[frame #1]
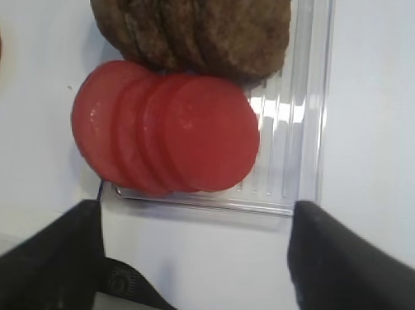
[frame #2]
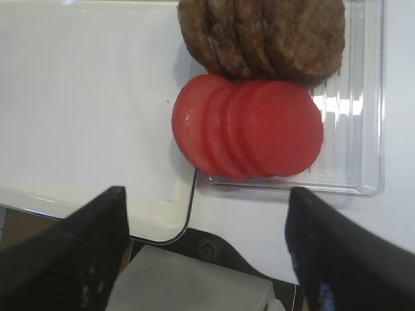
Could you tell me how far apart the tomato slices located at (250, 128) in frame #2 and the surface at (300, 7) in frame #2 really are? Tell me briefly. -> Somewhere around 10.2 centimeters.
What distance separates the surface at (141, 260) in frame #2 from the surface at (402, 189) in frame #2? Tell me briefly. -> About 70.2 centimeters apart.
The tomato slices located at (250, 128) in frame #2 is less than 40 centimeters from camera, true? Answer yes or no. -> yes
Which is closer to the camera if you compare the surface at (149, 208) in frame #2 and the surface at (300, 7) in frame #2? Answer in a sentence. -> The surface at (300, 7) in frame #2 is in front.
